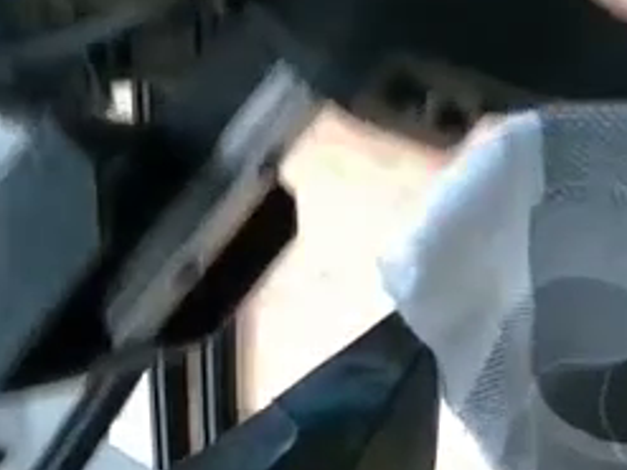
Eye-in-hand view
Operator: Quick one: depth of the surface at <425, 453> (cm)? Digits only.
Robot: 9.2
Operator: Depth-wise, the surface at <92, 356> or the surface at <270, 47>: which comes first?
Robot: surface at <270, 47>
Operator: The surface at <501, 85> is how far from the camera (cm)? Digits only.
Robot: 9.8
Operator: Find the distance between the surface at <402, 113> and the camera. In cm, please. Digits only.
Robot: 11.0
Operator: Tell me the distance between the camera and the surface at <303, 105>. In cm, please. Digits only.
Robot: 11.5
